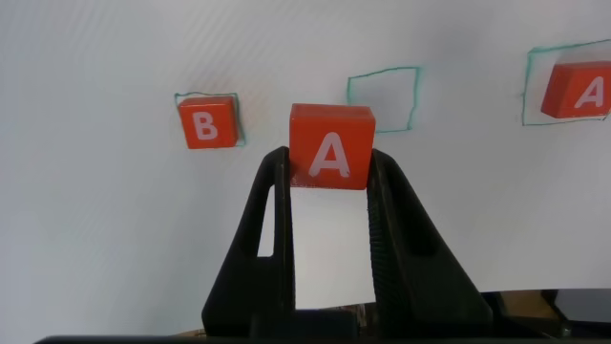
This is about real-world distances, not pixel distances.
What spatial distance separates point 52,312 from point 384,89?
0.36 metres

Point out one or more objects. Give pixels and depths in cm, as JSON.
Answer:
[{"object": "empty green square", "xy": [382, 97], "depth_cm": 19.3}, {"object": "block", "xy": [330, 145], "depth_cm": 11.2}]

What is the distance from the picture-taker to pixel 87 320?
0.981 feet

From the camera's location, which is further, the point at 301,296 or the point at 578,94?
the point at 301,296

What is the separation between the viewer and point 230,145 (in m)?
0.19

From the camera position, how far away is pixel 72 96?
0.641ft

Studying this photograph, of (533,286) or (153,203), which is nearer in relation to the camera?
(153,203)

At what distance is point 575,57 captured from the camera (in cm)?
18.0

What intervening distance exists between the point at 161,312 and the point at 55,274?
98 mm

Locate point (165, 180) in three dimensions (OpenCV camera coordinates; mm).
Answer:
(-97, 7, 224)

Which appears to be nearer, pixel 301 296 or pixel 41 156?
pixel 41 156

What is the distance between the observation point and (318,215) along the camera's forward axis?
236 millimetres

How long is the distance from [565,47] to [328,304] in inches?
10.08

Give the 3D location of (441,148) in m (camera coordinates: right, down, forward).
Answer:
(0.096, -0.015, 0.208)

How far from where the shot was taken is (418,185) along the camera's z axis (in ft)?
0.73

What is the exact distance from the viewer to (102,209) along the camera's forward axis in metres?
0.24

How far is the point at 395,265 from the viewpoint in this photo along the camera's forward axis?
0.255 feet

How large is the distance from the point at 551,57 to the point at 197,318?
34.4 centimetres
